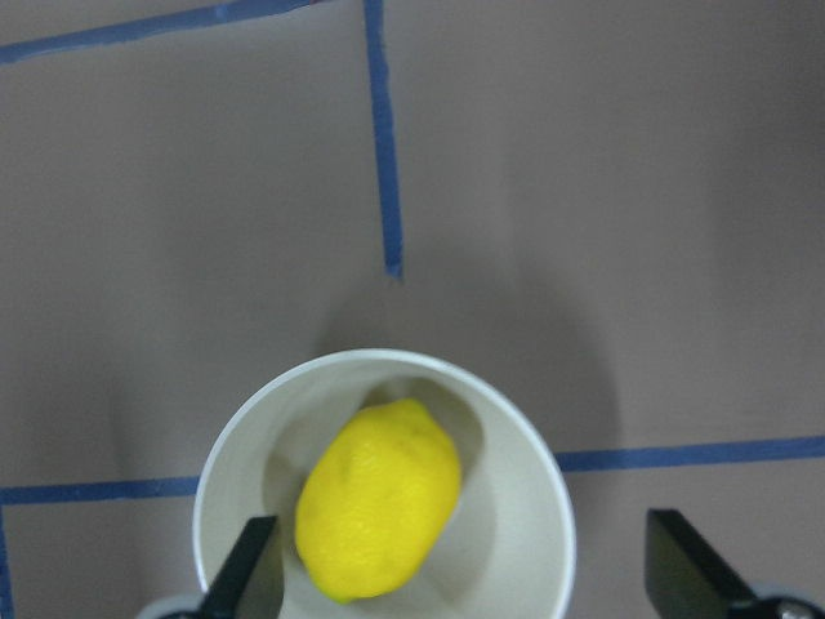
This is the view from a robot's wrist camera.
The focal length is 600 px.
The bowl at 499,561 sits 14.2 cm from the gripper's fingertips.
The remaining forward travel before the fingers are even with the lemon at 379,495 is 8.3 cm.
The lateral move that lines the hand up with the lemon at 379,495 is 2.7 cm to the left.
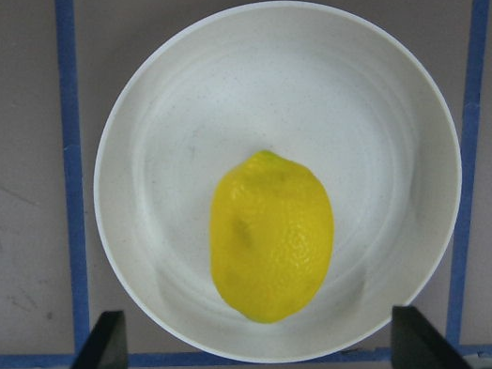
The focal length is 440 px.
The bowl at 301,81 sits 13.9 cm from the gripper's fingertips.
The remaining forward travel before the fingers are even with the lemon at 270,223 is 4.6 cm.
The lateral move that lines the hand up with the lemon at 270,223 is 1.0 cm to the right.
